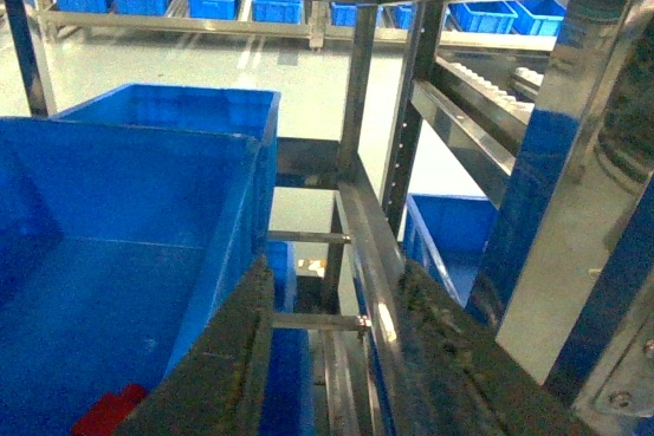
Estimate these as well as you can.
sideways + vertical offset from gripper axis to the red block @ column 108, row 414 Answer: left 15.1 cm / down 27.7 cm
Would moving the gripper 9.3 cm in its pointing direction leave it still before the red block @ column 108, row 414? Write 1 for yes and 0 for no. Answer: 1
